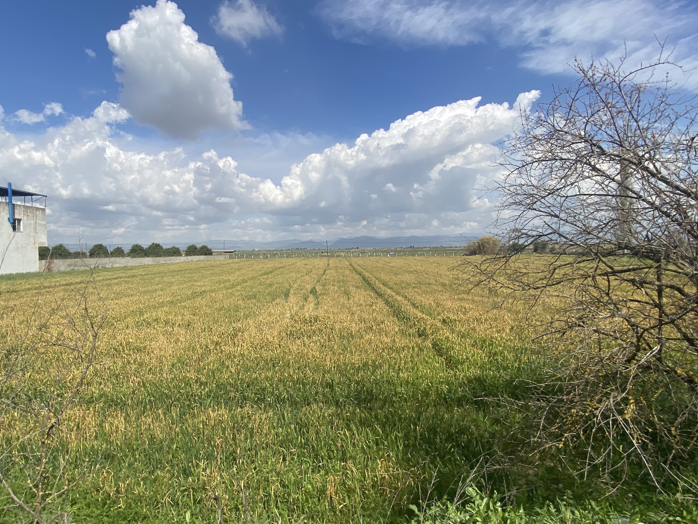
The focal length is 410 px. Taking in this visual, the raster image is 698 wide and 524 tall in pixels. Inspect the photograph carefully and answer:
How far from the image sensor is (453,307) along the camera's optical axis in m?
14.9

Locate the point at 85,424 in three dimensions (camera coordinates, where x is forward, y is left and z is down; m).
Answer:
(4.94, 3.42, 2.12)

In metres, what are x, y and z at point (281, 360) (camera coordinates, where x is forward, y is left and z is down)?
(8.18, 1.40, 2.00)

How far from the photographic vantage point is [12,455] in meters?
4.19

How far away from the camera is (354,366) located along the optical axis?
7912 millimetres

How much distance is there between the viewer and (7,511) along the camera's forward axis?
324 cm

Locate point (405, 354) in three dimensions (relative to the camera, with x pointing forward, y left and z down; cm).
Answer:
(858, -111, 192)

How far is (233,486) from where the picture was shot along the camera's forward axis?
384 cm

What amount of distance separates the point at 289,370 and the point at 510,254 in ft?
14.8

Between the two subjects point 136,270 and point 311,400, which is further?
point 136,270

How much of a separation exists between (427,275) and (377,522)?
28753 millimetres

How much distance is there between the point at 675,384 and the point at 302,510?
3851 millimetres

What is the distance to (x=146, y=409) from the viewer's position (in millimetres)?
5790

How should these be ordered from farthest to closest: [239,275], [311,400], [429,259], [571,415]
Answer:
[429,259]
[239,275]
[311,400]
[571,415]

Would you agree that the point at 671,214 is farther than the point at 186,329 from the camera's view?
No

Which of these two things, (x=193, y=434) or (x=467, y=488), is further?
(x=193, y=434)

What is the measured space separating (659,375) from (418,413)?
2614mm

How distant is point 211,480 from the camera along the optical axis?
3848 mm

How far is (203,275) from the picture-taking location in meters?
36.5

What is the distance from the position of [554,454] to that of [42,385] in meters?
7.67

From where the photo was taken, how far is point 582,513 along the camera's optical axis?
11.6 ft

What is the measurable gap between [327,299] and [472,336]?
928 cm

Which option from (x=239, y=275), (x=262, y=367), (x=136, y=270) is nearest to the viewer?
(x=262, y=367)
